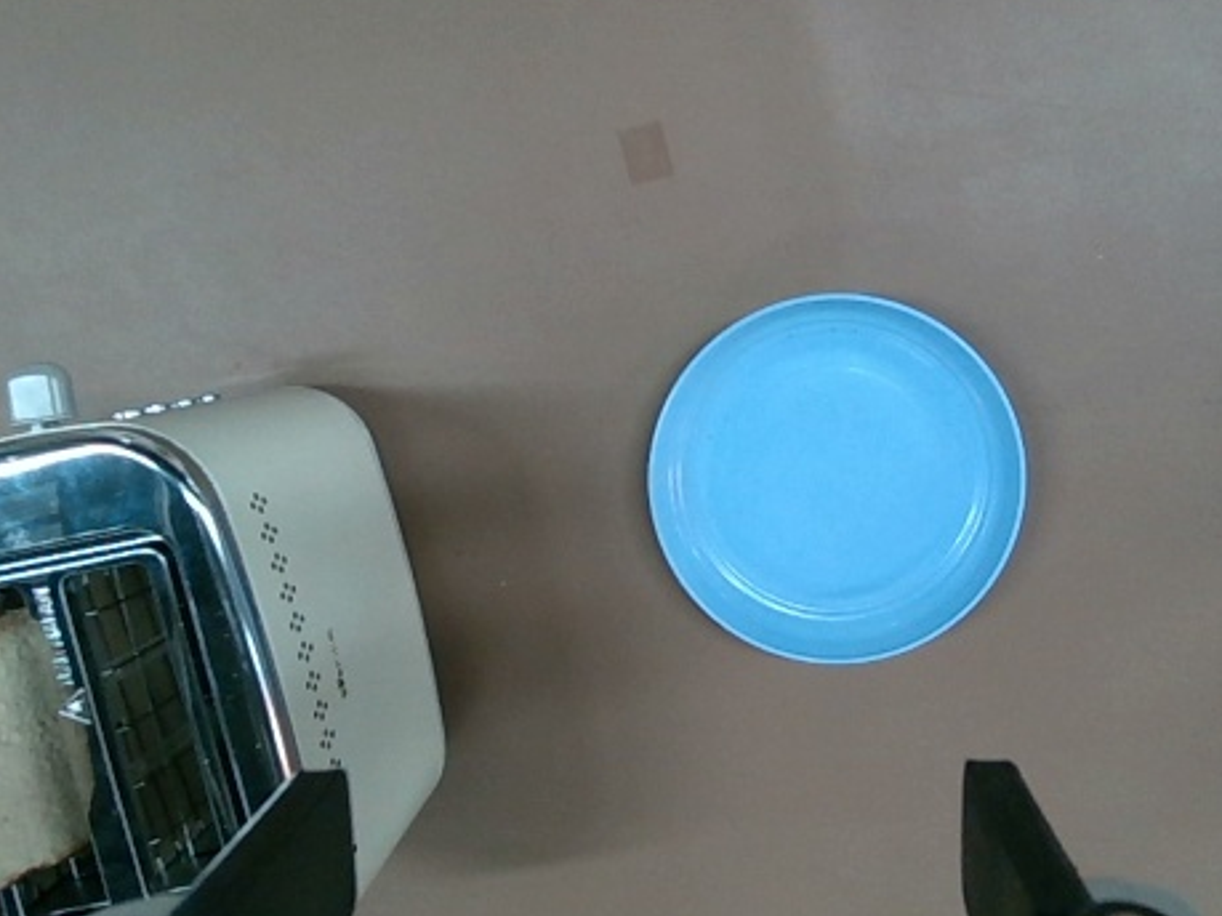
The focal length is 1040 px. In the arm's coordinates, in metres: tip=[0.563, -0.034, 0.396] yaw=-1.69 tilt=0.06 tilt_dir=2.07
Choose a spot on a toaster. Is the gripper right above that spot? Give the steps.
Toaster: at (272, 629)
Going straight down, the gripper lands at: (745, 423)
Offset right in the picture ≈ -0.186 m
Offset up in the picture ≈ -0.058 m
Picture right, in the arm's axes = (cos(yaw), sin(yaw)) = (cos(-1.69), sin(-1.69)) = (-0.119, -0.993)
Picture up, in the arm's axes = (-sin(yaw), cos(yaw)) = (0.993, -0.119)
Move = offset right × picture right + offset up × picture up = -0.186 × (-0.119, -0.993) + (-0.058) × (0.993, -0.119) = (-0.035, 0.192) m
Goal = tip + move = (0.563, -0.034) + (-0.035, 0.192) = (0.528, 0.158) m
Length of the move = √((-0.035)² + 0.192²) = 0.195 m
Lined up (within 0.02 m)? 0.195 ≥ 0.02, so no
